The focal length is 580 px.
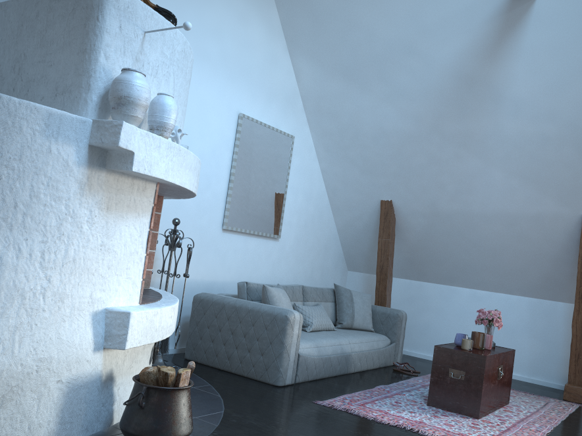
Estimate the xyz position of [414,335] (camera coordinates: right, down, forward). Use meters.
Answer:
(1.57, 1.49, 7.38)

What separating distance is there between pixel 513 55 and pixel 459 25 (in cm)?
56

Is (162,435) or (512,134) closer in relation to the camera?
(162,435)

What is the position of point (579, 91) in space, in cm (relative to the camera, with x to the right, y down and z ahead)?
(255, -112, 513)

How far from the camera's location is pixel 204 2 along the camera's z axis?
5431mm

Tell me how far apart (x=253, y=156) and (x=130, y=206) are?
9.93 feet

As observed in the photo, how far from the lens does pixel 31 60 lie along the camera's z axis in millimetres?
3222

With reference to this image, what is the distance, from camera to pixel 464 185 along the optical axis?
248 inches

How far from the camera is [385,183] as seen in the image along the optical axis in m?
6.85

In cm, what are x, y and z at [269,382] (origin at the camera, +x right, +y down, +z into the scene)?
(-17, 132, 468)

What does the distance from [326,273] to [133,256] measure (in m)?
4.57

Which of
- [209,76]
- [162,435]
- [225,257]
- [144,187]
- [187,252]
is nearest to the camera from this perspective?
[162,435]

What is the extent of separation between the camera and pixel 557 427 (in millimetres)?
4544

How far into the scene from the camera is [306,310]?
18.8ft

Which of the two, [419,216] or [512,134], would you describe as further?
[419,216]

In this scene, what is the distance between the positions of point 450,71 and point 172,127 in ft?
11.2

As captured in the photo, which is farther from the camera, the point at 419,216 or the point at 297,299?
the point at 419,216

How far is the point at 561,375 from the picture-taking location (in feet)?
20.9

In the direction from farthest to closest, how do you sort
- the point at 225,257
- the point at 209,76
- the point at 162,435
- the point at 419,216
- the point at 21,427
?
the point at 419,216 > the point at 225,257 > the point at 209,76 > the point at 162,435 > the point at 21,427

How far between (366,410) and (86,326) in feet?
7.33

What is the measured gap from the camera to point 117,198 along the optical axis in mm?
3108

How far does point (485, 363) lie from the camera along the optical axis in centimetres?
449

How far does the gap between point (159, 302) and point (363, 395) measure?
1999mm
